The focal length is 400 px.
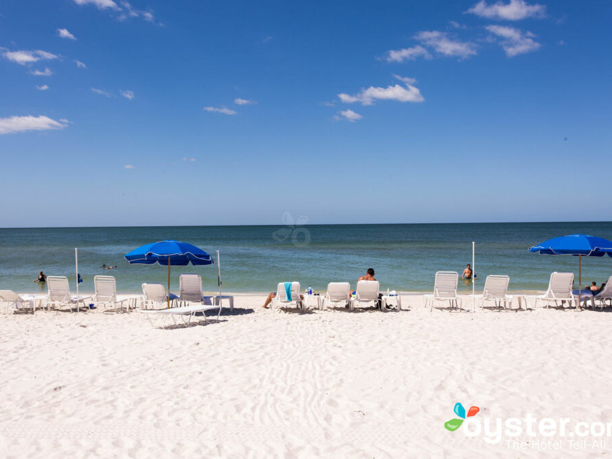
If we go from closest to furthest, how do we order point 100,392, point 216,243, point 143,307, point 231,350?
point 100,392 < point 231,350 < point 143,307 < point 216,243

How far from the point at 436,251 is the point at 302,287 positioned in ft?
81.9

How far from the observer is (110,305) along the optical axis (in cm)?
1014

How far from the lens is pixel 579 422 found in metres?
3.79

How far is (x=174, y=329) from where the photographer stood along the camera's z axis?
24.1ft

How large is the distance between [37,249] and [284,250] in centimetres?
2764

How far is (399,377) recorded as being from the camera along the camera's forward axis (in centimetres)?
483

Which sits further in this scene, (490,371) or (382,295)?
(382,295)

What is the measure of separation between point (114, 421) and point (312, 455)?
1.89m

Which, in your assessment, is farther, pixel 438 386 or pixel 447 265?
pixel 447 265

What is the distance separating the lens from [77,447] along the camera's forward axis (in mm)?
3229

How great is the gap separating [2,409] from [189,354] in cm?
226

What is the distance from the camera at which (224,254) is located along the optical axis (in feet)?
124

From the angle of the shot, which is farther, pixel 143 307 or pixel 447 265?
pixel 447 265

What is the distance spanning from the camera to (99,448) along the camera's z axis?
322cm

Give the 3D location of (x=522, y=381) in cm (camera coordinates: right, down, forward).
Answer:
(247, 174, 470)

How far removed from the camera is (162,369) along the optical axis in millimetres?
5034

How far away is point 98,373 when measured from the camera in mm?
4848

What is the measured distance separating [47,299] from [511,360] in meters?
10.7

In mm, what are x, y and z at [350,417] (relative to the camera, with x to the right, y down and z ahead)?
(416, 1786, 3850)

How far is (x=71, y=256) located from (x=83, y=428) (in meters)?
36.3

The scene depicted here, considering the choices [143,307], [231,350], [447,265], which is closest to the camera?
[231,350]

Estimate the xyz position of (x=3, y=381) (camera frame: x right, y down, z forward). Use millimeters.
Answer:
(-3520, 1774, 4561)
